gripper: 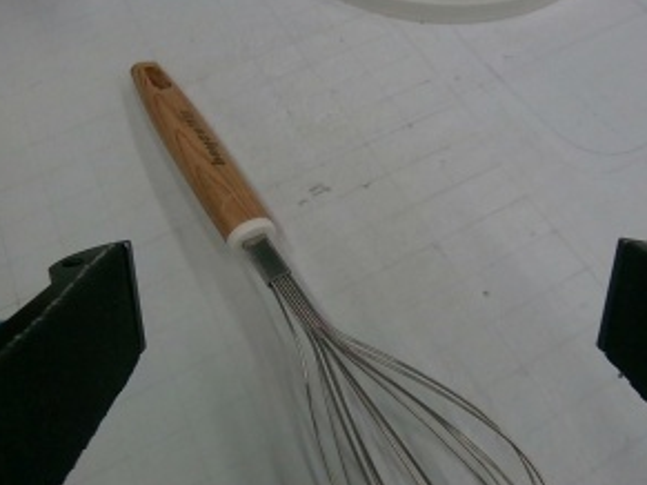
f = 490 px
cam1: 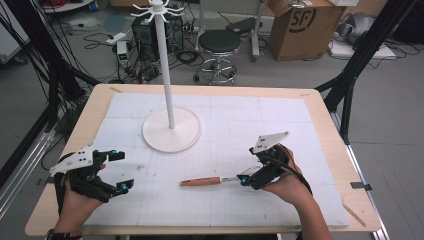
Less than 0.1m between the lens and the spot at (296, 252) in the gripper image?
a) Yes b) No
b
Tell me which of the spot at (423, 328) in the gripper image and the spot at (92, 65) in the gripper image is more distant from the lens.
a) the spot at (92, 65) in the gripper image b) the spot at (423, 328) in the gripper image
a
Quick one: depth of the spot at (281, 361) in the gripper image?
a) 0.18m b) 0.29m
a
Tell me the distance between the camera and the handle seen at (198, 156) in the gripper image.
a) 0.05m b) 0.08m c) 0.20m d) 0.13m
c
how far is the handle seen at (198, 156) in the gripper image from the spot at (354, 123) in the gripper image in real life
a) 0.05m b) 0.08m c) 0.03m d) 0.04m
b
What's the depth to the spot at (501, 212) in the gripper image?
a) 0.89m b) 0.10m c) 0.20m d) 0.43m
c
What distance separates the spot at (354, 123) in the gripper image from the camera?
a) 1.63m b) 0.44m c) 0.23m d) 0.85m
c
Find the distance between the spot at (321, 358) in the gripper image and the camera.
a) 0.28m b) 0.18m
b
